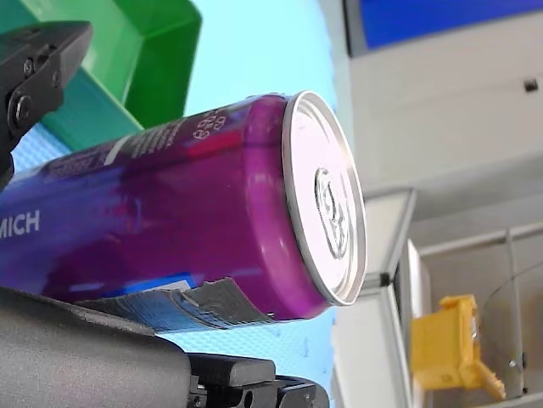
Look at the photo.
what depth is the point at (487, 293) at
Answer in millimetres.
The point at (487, 293) appears at a camera distance of 1436 millimetres.
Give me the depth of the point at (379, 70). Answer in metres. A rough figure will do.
Along the camera's viewing axis, the point at (379, 70) is 1.69 metres out.
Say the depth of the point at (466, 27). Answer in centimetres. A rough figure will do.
The point at (466, 27) appears at a camera distance of 162 centimetres.
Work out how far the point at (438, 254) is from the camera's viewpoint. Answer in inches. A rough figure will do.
The camera sees the point at (438, 254) at a depth of 59 inches.
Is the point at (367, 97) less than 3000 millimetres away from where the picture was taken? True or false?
true
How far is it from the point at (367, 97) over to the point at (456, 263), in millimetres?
Measured point to point, the point at (367, 97) and the point at (456, 263) are 519 millimetres apart.
